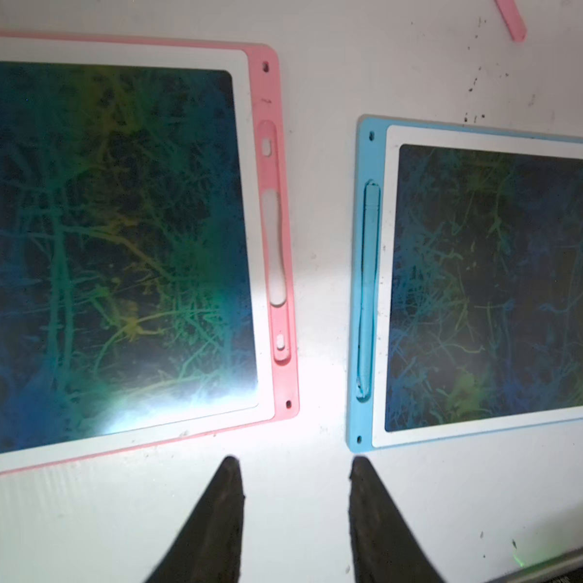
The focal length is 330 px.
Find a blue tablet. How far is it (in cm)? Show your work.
Location: (540, 282)
Endpoints: (524, 426), (536, 133)
Apparent size = √((536 − 524)² + (426 − 133)²) = 293 px
Real size ≈ 19.0 cm
Depth = focal length × real size / apparent size = 330 × 19.0 / 293 = 21.4 cm
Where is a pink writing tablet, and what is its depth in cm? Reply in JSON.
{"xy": [275, 100], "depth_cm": 16.6}
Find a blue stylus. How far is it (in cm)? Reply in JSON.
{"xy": [368, 282], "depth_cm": 19.2}
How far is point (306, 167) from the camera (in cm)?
17.7
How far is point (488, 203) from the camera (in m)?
0.203
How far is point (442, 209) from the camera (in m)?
0.197
